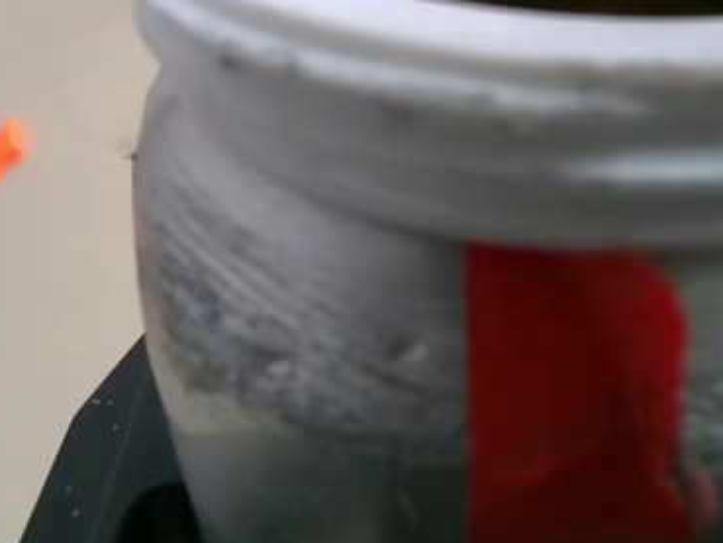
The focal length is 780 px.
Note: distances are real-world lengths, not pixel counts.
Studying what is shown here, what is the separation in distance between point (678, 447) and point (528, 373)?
0.52 inches

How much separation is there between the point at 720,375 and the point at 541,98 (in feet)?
0.085

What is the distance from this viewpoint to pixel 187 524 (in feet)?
0.210

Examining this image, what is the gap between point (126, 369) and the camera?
0.235 ft

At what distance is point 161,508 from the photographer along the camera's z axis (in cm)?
6.2

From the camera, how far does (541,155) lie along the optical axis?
0.172 ft

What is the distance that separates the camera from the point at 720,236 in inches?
2.25

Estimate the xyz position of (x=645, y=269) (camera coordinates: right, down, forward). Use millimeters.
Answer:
(21, 0, 56)

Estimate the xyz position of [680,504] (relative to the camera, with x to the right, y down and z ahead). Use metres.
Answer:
(0.024, 0.018, 0.059)

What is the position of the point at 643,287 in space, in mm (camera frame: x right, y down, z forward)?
(21, 1, 56)

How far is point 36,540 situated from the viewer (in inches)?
2.33

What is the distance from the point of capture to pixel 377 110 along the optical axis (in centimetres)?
5.2

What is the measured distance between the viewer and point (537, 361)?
0.057 meters

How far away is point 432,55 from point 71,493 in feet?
0.142

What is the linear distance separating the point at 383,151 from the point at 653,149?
19 mm

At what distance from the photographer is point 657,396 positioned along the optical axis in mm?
58
